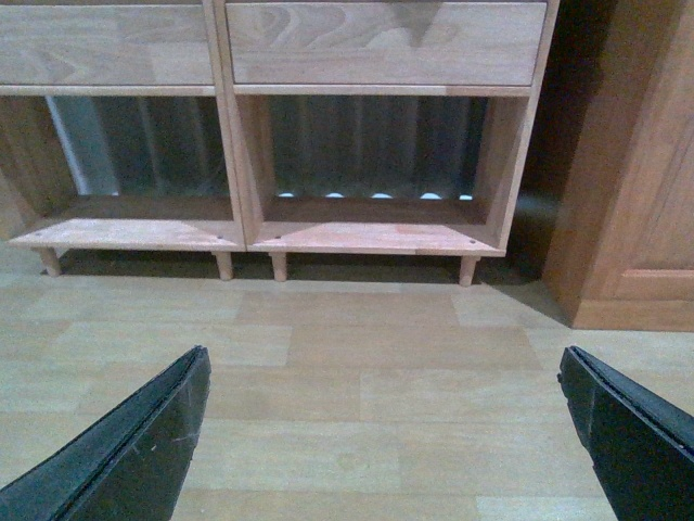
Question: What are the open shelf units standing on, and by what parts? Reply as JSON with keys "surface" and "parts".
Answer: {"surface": "floor", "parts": "short legs"}

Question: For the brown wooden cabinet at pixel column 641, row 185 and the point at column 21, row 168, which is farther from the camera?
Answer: point at column 21, row 168

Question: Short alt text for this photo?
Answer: Wooden furniture on a pale plank floor

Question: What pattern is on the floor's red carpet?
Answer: There's no red carpet; it's pale wood-look planks.

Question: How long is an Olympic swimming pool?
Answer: 50 metres

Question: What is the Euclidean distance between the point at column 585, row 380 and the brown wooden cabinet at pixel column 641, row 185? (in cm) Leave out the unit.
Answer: 85.4

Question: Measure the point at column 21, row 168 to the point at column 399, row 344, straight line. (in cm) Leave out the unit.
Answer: 95.3

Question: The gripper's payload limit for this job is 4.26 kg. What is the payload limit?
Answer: The payload limit is 4.26 kg.

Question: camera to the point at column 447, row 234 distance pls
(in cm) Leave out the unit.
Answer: 104.4

